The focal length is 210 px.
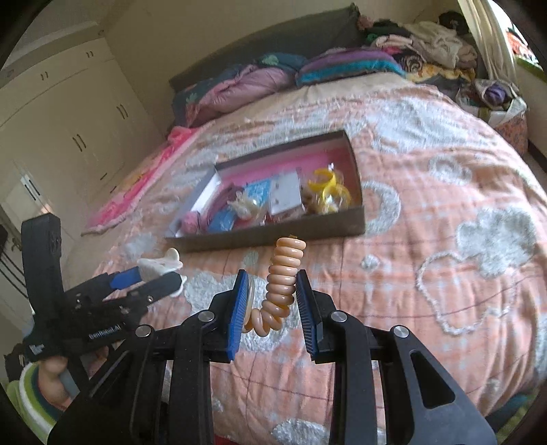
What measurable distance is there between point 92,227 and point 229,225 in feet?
3.370

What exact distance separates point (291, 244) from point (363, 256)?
112 millimetres

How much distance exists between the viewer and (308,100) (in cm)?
74.7

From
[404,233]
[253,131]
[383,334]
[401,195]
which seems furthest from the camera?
[253,131]

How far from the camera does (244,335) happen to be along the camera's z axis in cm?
19.8

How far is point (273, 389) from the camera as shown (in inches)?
5.82

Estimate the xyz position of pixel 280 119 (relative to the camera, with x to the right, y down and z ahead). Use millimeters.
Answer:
(26, -351, 642)

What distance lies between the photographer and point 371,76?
801 mm

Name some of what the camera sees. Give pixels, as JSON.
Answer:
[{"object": "box", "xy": [274, 237]}, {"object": "wardrobe", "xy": [68, 113]}, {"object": "peach spiral hair tie", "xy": [284, 274]}]

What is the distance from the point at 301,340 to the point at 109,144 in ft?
9.264

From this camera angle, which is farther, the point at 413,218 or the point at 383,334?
the point at 413,218

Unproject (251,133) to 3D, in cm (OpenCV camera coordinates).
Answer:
(-6.8, -29.4, 63.3)

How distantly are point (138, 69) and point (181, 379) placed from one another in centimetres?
328.5

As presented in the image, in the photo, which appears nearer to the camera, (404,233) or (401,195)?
(404,233)

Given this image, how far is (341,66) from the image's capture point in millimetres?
858

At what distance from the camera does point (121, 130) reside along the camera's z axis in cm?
198.8

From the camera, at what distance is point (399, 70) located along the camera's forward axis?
770 millimetres

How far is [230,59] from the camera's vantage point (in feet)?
5.315
